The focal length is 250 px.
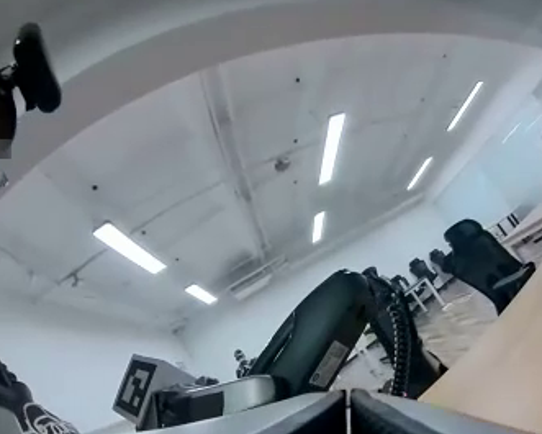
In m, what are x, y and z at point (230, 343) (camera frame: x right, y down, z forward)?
(-1.004, 2.657, 5.082)

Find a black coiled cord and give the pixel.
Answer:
[395,321]

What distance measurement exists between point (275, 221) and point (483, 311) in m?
3.972

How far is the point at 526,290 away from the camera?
480 millimetres

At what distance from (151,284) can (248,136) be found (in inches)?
112.44

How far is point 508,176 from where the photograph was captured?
3.561 meters

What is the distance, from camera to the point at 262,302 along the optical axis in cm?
538.0

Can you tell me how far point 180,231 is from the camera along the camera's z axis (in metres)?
3.755

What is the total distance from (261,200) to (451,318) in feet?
12.149

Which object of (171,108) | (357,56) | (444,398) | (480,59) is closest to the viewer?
(444,398)

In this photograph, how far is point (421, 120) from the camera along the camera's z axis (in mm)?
4559

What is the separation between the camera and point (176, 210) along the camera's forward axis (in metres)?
3.425

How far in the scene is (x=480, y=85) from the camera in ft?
10.073

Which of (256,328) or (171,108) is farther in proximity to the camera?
(256,328)

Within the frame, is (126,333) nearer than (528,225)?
No

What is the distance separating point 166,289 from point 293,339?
4.896 meters

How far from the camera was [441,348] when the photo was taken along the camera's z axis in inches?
87.42

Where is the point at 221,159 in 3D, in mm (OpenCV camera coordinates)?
(-596, -687, 3128)
